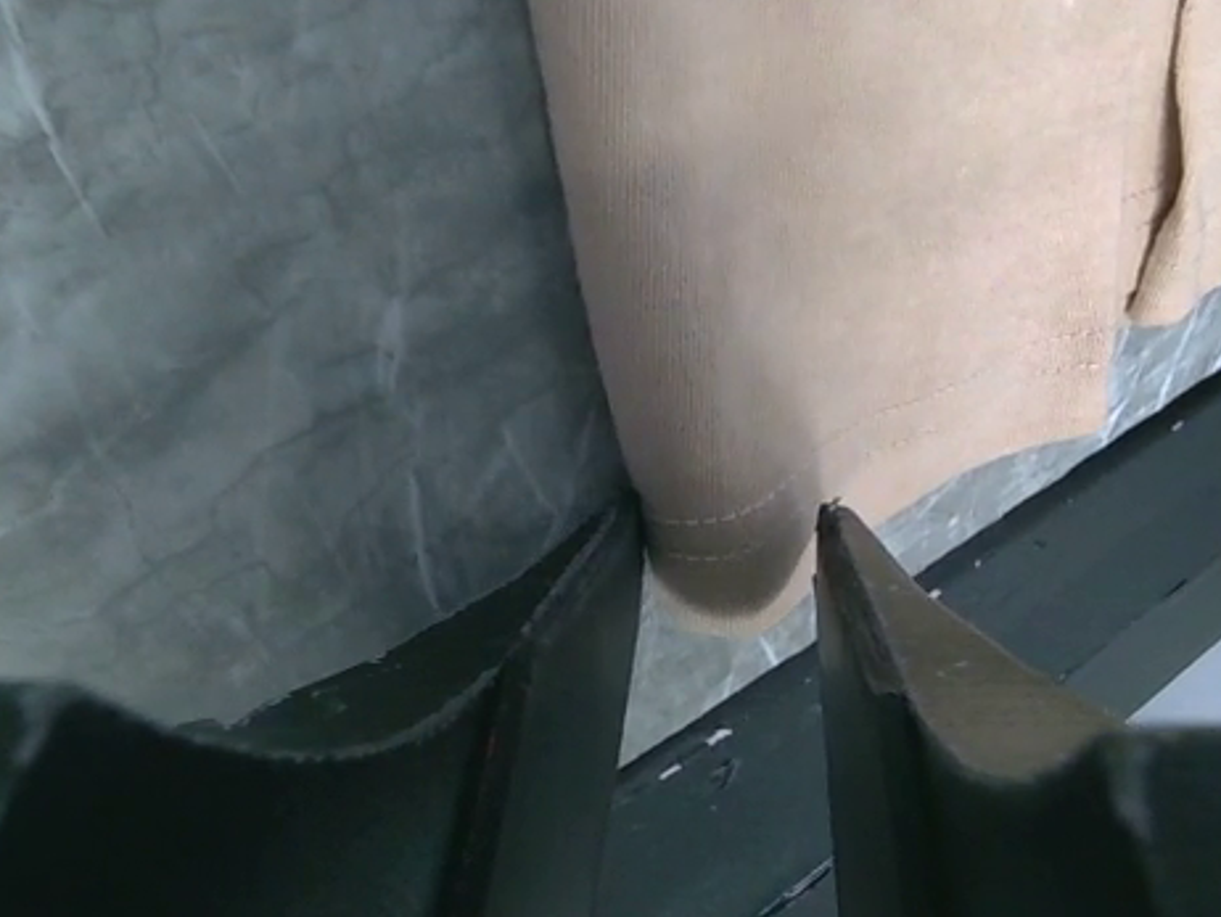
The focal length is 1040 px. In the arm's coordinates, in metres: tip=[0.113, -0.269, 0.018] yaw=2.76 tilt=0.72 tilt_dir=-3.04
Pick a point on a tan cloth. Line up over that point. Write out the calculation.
Tan cloth: at (854, 3)
Spot straight below the gripper: (724, 523)
Offset right in the image ≈ 0.026 m
Offset up in the image ≈ 0.067 m
Image right, in the arm's axes = (cos(yaw), sin(yaw)) = (cos(2.76), sin(2.76)) = (-0.928, 0.372)
Image up, in the arm's axes = (-sin(yaw), cos(yaw)) = (-0.372, -0.928)
Move = offset right × image right + offset up × image up = 0.026 × (-0.928, 0.372) + 0.067 × (-0.372, -0.928) = (-0.049, -0.053) m
New position = tip + move = (0.113, -0.269) + (-0.049, -0.053) = (0.064, -0.322) m
Distance to move = √((-0.049)² + (-0.053)²) = 0.072 m
Lined up before the move (within 0.02 m)? 0.072 ≥ 0.02, so no
